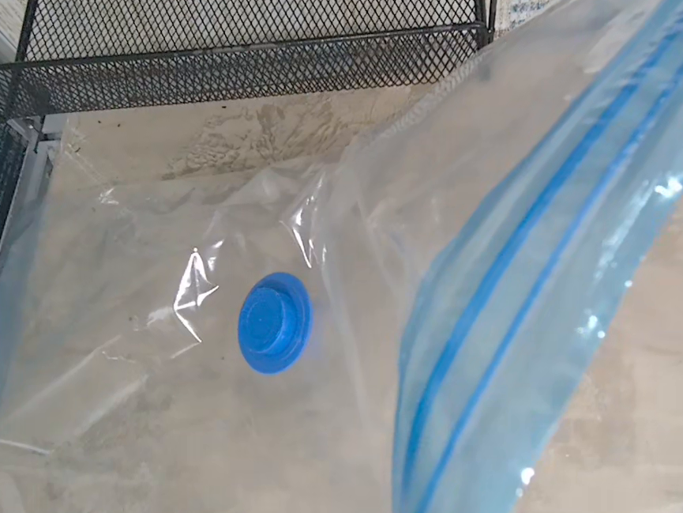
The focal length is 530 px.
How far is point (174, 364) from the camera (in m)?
0.37
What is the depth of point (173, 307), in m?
0.38
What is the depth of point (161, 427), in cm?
35.3
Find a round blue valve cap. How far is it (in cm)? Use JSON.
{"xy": [275, 319], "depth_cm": 34.3}
